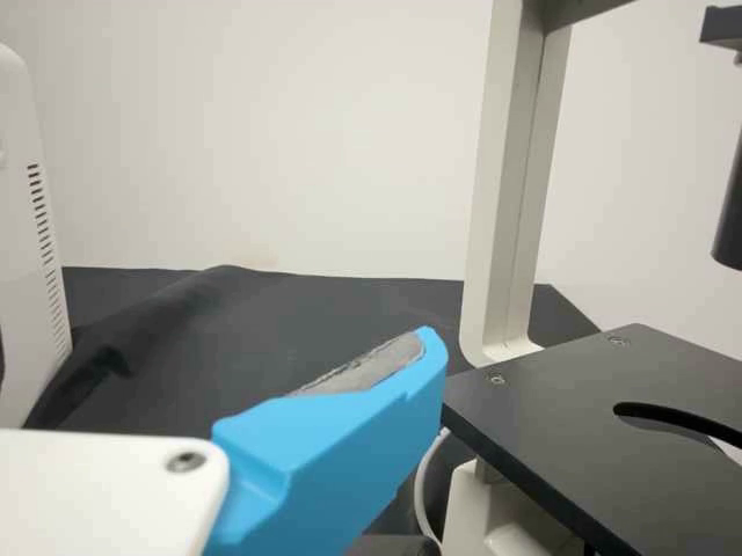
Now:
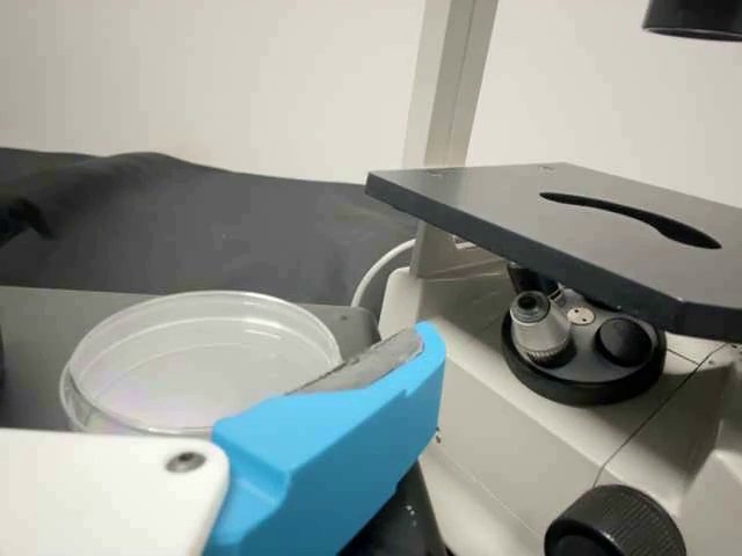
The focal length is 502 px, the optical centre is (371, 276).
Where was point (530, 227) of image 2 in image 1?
[606, 499]
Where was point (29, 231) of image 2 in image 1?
[111, 375]
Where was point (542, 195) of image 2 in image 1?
[616, 410]
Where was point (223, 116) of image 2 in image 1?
[288, 224]
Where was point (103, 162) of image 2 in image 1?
[179, 288]
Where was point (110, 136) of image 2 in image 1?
[188, 250]
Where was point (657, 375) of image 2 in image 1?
out of view
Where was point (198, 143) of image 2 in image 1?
[266, 250]
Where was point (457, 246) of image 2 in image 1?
hidden
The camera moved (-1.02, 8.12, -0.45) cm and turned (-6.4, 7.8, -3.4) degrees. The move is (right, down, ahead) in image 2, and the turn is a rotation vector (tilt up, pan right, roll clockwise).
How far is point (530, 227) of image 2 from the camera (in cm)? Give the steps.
Same point in image 1: (606, 499)
Lens distortion: small
With the camera's turn undone = (606, 499) rotated by (6.4, -7.8, 3.4) degrees = (509, 436)
Parallax in y = 436 - 227 = 209 px
Pixels from centre = 436 - 276 = 160 px
Depth = (focal length * move down - pixels from centre * move ahead) / parallax = (502 * 8.12 - 160 * (-0.45)) / 209 = (4076.24 - (-72)) / 209 = 4148.24 / 209 = 19.8 cm
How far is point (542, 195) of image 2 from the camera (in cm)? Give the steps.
Same point in image 1: (616, 410)
Lens distortion: small
With the camera's turn undone = (616, 410) rotated by (6.4, -7.8, 3.4) degrees = (526, 357)
Parallax in y = 357 - 195 = 162 px
Pixels from centre = 357 - 276 = 81 px
Depth = (focal length * move down - pixels from centre * move ahead) / parallax = (502 * 8.12 - 81 * (-0.45)) / 162 = (4076.24 - (-36.45)) / 162 = 4112.69 / 162 = 25.4 cm
